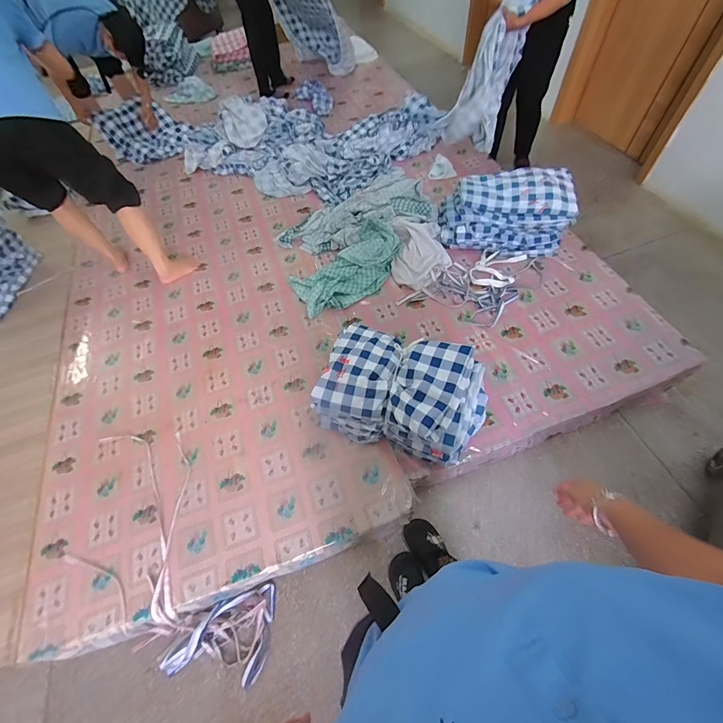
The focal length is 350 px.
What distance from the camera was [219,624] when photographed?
117.8 centimetres

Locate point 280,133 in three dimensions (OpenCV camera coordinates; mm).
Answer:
(-517, -1454, 2228)

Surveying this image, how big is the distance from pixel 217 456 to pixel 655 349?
5.485 feet

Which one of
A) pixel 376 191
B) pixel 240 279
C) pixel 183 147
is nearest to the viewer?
pixel 240 279

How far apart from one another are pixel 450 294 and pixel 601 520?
1.112 metres

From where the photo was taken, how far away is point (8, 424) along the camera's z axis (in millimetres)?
1365

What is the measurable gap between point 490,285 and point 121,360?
1647 mm

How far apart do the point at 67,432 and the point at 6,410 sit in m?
0.284

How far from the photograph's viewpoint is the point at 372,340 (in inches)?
46.16

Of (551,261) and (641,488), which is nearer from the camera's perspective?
(641,488)

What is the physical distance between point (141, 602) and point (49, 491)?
55.6 centimetres

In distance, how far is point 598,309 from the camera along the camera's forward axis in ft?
4.773

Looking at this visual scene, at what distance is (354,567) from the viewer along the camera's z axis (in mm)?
1264

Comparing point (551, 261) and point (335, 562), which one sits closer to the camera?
point (335, 562)

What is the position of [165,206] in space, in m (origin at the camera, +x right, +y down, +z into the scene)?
(-1.187, -0.934, 2.112)

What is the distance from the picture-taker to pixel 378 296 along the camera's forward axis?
5.193 feet

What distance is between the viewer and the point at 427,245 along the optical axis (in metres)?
1.629

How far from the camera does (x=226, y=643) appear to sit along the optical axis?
3.820ft

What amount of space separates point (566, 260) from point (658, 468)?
3.030 ft

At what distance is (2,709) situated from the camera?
1152mm

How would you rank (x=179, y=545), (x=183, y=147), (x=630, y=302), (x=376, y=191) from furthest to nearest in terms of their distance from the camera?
(x=183, y=147) → (x=376, y=191) → (x=630, y=302) → (x=179, y=545)

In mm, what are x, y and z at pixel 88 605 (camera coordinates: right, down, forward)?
(-814, 726, 1041)

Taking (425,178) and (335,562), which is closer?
(335,562)
